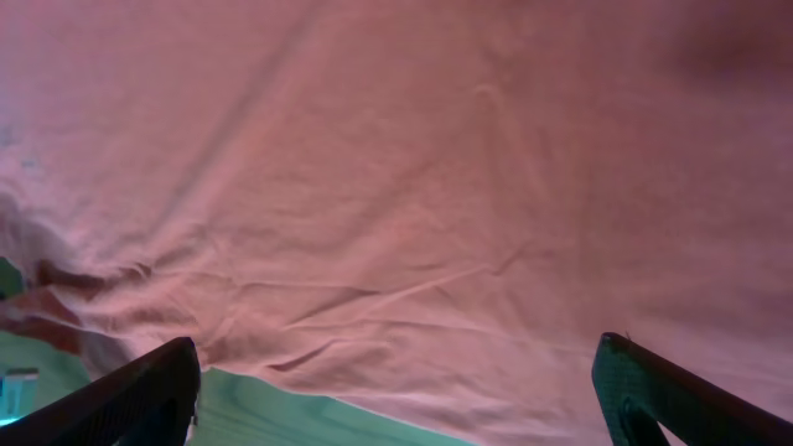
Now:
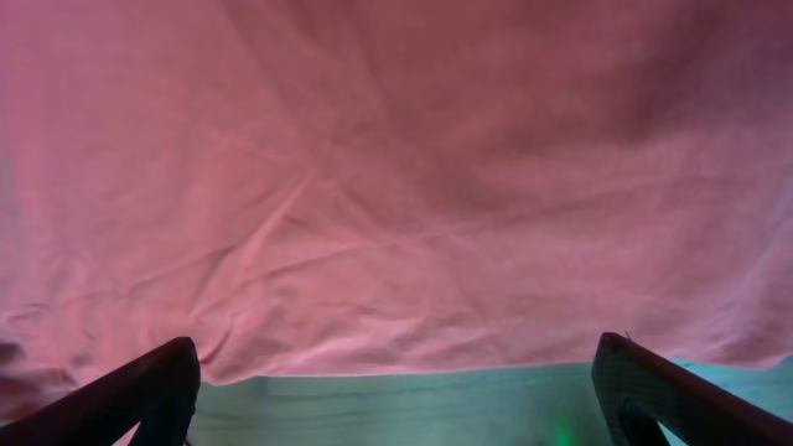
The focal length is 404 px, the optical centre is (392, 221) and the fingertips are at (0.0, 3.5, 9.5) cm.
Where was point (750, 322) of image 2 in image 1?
out of view
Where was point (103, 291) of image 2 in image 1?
[218, 276]
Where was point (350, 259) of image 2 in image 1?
[475, 338]
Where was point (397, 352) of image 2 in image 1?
[473, 422]
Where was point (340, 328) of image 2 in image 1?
[430, 386]
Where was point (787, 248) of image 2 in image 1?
out of view
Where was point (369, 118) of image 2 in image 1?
[559, 250]
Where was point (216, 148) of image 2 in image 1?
[409, 216]
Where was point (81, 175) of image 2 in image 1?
[267, 190]
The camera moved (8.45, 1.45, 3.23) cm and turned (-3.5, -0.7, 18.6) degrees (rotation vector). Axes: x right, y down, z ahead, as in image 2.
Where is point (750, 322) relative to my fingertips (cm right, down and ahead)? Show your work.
Match in image 1: out of view, so can't triangulate
Depth ≈ 15.7 cm
Right of the camera ≈ 14.1 cm
Down from the camera ≈ 4.0 cm
Offset = (right, down, depth) - fingertips = (14.1, 4.0, 15.7) - (0.0, 3.5, 9.5) = (14.1, 0.5, 6.2) cm
Between the fingers? no
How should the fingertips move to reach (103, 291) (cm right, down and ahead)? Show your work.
Match in image 1: (218, 276)
Lens distortion: small
With the camera's turn undone = (218, 276) rotated by (3.5, 0.7, -18.6) degrees = (248, 302)
Shift in x = 248 - 103 = 145 px
Pixels from centre = 248 - 392 = -144 px
Depth = (focal length · move right - pixels from centre · move ahead) / shift = (404 · 8.45 - (-144) · 3.23) / 145 = (3413.8 - (-465.12)) / 145 = 3878.92 / 145 = 26.8 cm
Right of the camera ≈ -19.5 cm
Down from the camera ≈ 4.7 cm
Offset = (right, down, depth) - fingertips = (-19.5, 4.7, 26.8) - (0.0, 3.5, 9.5) = (-19.5, 1.2, 17.3) cm
Between the fingers? no
